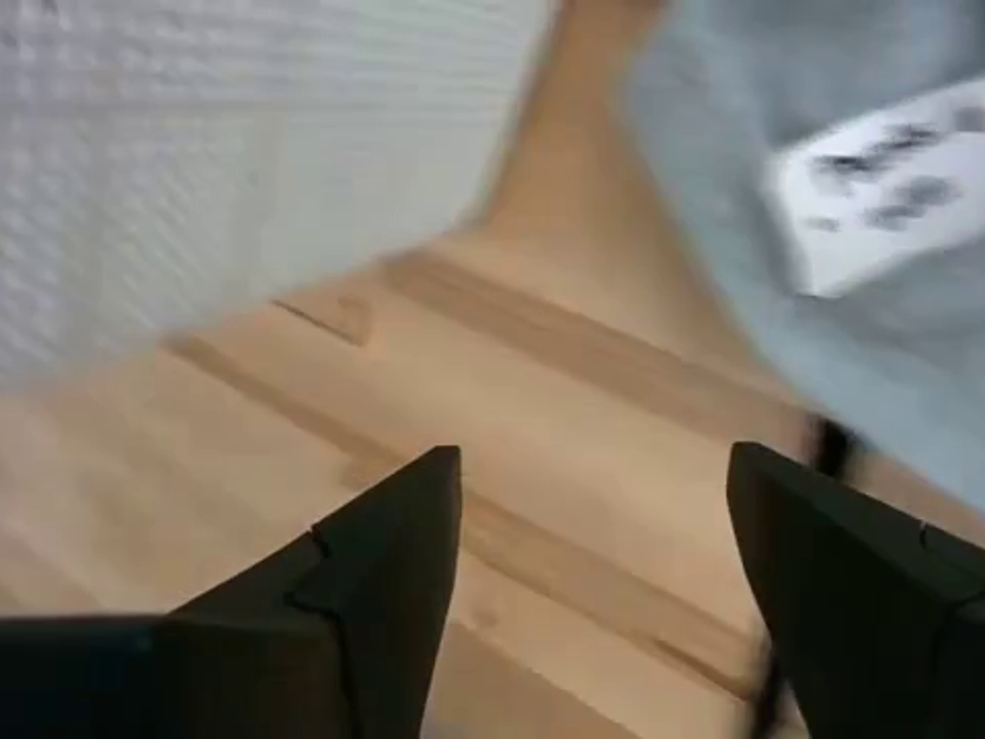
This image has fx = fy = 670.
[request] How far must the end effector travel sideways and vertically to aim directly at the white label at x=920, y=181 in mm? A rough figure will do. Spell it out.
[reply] Right seventy-one millimetres, up forty-three millimetres
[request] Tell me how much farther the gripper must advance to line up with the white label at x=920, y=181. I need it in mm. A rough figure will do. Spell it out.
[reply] Fifty-four millimetres
